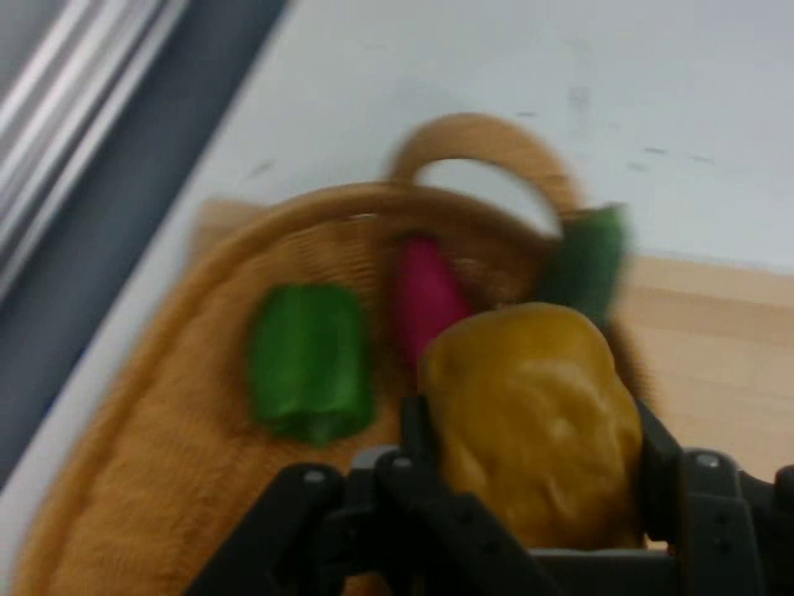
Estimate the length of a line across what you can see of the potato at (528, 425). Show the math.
True size ~ 4.4 cm
Edge pixels: (433, 425), (640, 425)
Apparent size = 640 - 433 = 207 px
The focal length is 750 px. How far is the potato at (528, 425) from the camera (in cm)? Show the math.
Depth = focal length * true size / apparent size = 750 * 4.4 / 207 = 15.9 cm
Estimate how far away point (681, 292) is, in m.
0.448
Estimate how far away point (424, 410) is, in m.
0.173
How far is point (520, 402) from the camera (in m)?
0.155
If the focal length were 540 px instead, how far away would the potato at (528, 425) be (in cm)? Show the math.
Depth = focal length * true size / apparent size = 540 * 4.4 / 207 = 11.5 cm
